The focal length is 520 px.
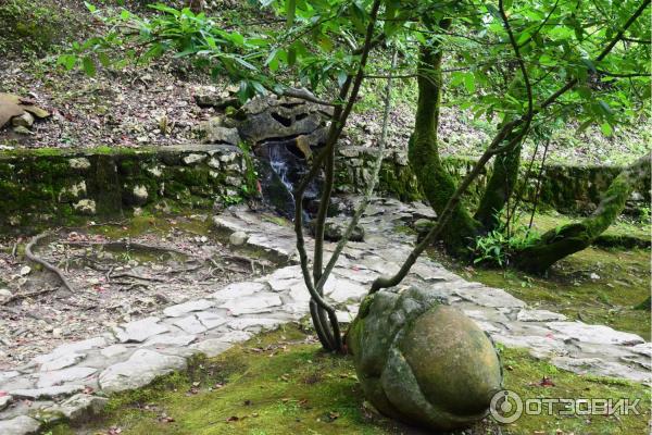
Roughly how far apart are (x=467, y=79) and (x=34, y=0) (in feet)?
29.5

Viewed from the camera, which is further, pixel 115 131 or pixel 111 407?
pixel 115 131

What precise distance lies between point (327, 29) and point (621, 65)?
1.39 metres

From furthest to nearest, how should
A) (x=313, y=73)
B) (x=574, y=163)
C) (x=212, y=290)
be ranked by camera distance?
(x=574, y=163), (x=212, y=290), (x=313, y=73)

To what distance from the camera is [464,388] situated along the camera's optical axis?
7.38 ft

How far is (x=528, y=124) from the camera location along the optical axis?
233 cm

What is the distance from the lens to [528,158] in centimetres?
1005

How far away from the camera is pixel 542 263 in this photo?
5.99 meters

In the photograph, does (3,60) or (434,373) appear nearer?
(434,373)

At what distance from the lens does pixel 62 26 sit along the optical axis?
8.60 meters

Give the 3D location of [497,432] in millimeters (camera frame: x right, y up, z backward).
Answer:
(785, -984, -2404)

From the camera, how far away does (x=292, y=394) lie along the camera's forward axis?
113 inches

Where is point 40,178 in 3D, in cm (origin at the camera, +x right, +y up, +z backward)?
(-304, 41, -559)

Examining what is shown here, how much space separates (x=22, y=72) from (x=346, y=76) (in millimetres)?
7101

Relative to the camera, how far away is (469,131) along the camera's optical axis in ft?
35.5

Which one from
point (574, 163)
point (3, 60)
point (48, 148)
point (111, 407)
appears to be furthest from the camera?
point (574, 163)

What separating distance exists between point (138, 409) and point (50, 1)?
8702mm

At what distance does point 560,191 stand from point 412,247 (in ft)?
13.5

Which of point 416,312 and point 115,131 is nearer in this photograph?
point 416,312

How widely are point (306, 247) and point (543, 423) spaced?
4.00 metres

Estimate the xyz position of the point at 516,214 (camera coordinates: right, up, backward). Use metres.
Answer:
(2.62, 0.04, -7.20)

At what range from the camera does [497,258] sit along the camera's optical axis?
6.03m

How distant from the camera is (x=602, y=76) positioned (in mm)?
2344
